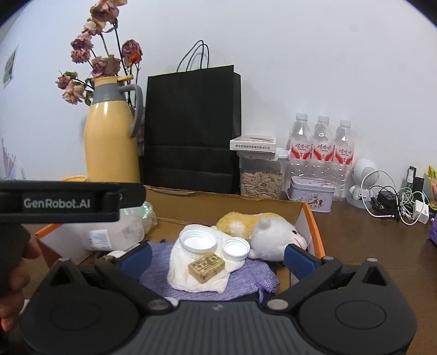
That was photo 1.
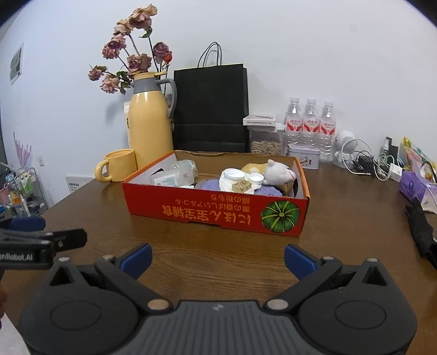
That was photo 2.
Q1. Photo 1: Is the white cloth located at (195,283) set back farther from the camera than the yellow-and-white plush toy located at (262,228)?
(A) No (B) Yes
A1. (A)

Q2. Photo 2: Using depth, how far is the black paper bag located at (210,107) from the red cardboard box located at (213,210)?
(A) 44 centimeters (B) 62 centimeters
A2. (A)

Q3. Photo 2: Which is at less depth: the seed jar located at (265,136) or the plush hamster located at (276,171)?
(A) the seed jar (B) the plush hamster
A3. (B)

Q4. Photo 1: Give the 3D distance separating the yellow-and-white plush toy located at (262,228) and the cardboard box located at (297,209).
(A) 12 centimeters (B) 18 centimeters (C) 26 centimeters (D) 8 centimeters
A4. (A)

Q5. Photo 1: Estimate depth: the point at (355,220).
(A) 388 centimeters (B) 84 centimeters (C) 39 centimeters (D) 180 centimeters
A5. (C)

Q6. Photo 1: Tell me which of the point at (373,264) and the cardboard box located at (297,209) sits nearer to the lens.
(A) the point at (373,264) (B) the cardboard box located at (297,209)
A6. (A)

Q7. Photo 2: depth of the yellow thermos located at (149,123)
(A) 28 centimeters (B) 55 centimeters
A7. (B)

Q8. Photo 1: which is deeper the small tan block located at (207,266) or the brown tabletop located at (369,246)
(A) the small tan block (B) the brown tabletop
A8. (B)

